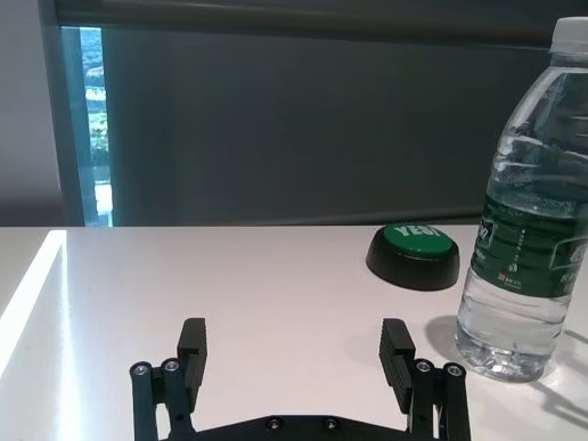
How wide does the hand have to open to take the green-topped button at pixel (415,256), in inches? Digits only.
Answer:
3.2
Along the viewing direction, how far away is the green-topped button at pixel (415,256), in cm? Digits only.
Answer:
39.7
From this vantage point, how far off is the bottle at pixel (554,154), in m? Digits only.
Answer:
0.247
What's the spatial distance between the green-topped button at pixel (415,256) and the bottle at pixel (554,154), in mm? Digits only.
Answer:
170
